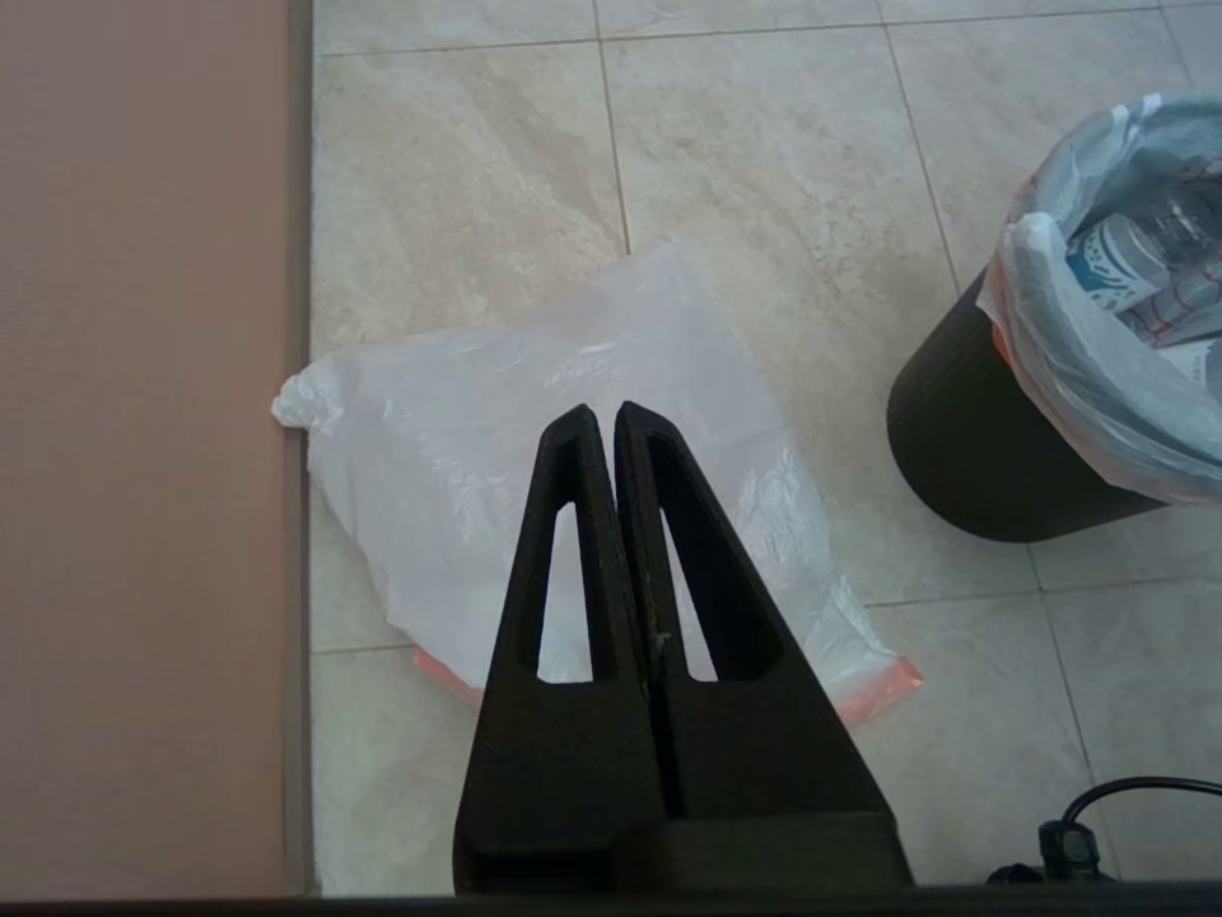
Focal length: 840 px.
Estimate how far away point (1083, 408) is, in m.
0.457
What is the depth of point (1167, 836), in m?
0.637
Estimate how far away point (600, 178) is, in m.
0.829
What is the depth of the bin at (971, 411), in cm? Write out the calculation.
Real size: about 18.1 cm
Edges: (919, 345), (1067, 533)
Size in pixels = sqrt((1067 - 919)^2 + (533 - 345)^2) = 239 px
Depth = focal length * real size / size in pixels = 840 * 18.1 / 239 = 63.6 cm
